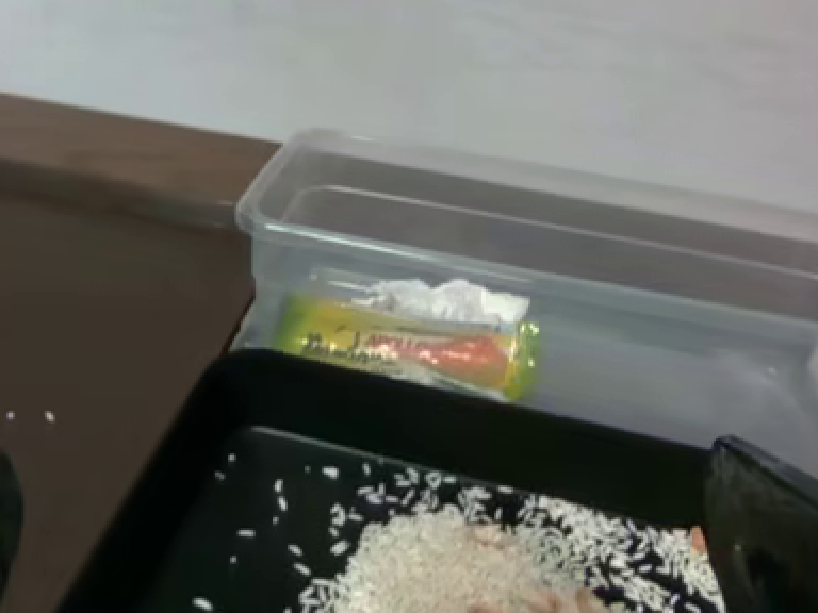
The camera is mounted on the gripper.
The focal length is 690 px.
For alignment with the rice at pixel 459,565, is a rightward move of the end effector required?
yes
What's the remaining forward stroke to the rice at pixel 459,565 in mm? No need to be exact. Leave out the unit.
124
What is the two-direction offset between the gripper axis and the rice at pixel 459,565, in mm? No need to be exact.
right: 44, down: 154
